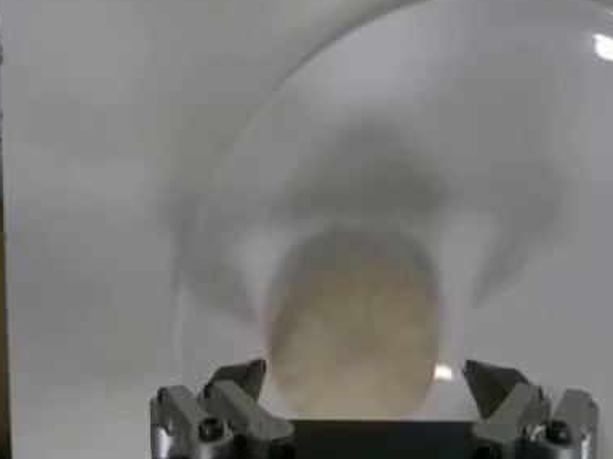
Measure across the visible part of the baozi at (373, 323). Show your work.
True span: about 8.6 cm
Endpoints: (266, 323), (439, 323)
Span in pixels = 439 - 266 = 173 px
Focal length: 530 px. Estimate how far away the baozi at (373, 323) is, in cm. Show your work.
Distance from the camera = focal length * true span / span in pixels = 530 * 8.6 / 173 = 26.3 cm
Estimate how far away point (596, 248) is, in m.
0.27
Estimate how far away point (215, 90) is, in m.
0.26
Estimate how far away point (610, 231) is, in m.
0.27
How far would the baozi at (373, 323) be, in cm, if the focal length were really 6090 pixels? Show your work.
Distance from the camera = focal length * true span / span in pixels = 6090 * 8.6 / 173 = 302.7 cm
